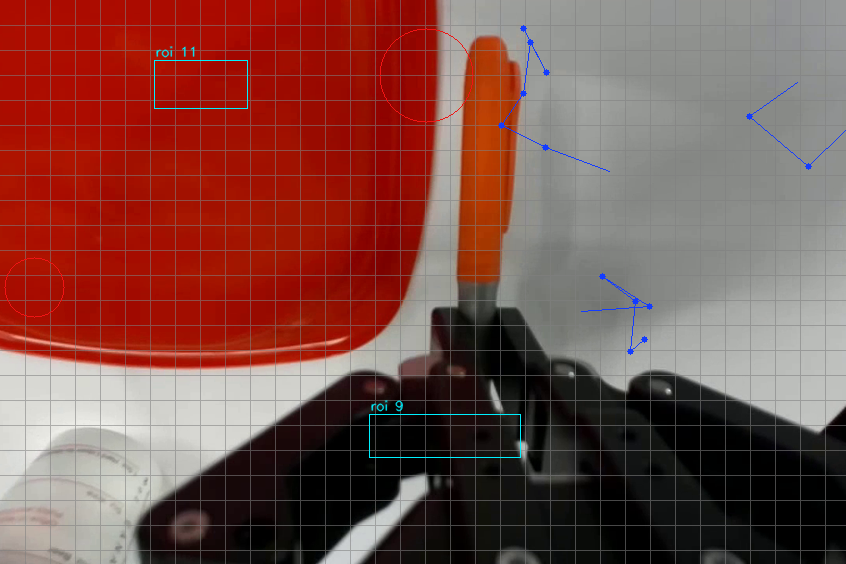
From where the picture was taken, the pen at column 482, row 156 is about 15 cm away.
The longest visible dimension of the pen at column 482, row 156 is 8 cm.
